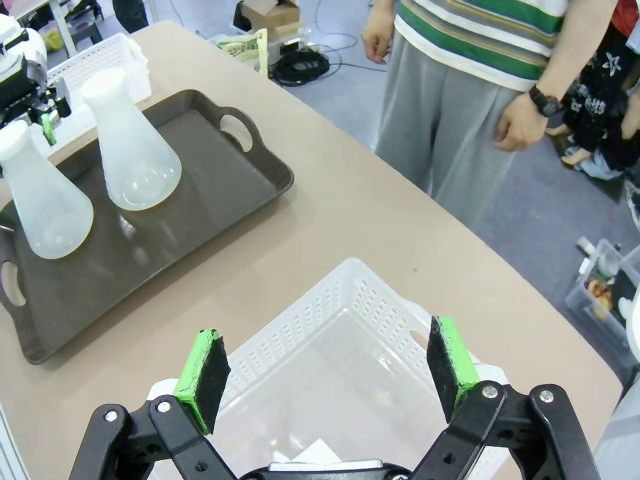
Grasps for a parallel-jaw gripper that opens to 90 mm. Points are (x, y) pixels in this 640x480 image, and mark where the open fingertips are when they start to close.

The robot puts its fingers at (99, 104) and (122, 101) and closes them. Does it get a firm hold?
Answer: No

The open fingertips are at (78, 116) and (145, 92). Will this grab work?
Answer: Yes

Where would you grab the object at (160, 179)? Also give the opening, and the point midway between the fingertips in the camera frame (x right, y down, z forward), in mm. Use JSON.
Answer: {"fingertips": [[74, 116], [145, 100]], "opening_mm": 90, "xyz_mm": [-223, -147, 316]}

